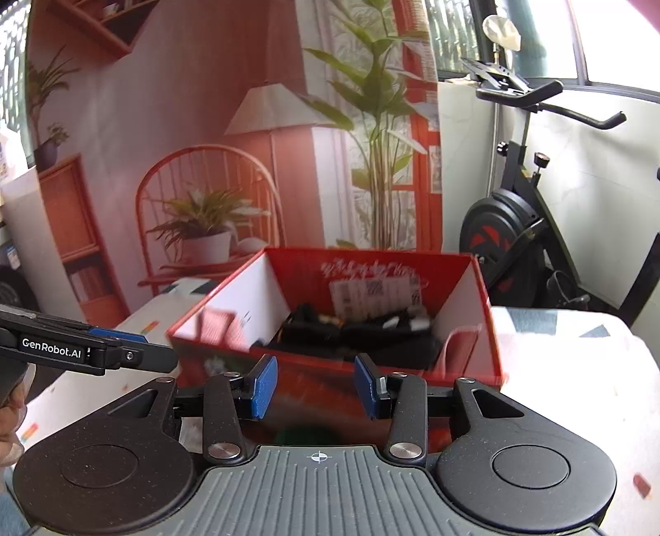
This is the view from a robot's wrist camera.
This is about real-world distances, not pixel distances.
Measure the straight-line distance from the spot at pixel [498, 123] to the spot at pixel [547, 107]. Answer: about 403 mm
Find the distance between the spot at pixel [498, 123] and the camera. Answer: about 1043 mm
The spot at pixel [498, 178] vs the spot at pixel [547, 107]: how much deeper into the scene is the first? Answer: about 482 mm
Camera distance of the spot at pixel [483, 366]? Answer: about 218 mm
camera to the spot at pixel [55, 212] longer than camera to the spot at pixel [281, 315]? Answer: yes
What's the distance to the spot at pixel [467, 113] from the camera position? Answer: about 1043 mm
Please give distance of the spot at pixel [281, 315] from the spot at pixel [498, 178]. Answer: about 1224 mm
